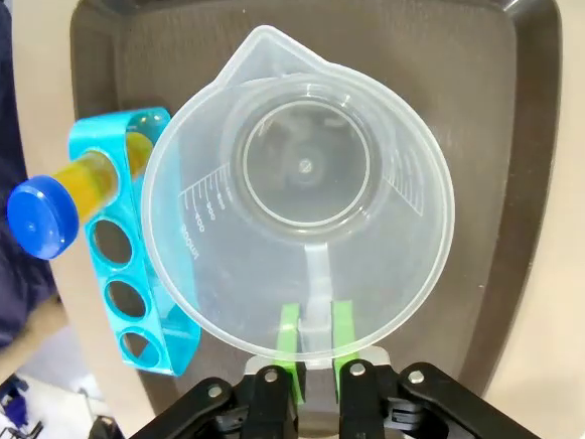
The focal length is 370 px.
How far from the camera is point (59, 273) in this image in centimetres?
27.8

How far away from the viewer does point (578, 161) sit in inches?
7.71

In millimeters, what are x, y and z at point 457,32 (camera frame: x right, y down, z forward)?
(95, -107, 176)

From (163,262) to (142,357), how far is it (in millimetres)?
153

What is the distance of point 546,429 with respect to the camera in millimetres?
297

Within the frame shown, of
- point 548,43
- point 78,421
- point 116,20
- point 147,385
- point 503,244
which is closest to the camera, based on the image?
point 548,43

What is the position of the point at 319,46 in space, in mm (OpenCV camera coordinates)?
(16, -97, 190)

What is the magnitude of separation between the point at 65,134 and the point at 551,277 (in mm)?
382

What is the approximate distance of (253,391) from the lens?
9.4 cm

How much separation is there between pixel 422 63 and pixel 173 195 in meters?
0.15

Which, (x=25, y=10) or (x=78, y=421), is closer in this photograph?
(x=25, y=10)

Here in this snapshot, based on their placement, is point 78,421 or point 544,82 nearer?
point 544,82

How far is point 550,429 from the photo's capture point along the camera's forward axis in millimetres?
297

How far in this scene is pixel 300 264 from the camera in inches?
6.91

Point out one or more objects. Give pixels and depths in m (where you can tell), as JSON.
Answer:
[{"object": "beaker", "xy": [297, 197]}, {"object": "small blue tube rack", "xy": [127, 282], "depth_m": 0.194}]

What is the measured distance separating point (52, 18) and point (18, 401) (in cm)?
303.0

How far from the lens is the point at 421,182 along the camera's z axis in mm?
120

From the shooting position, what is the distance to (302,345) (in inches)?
4.54
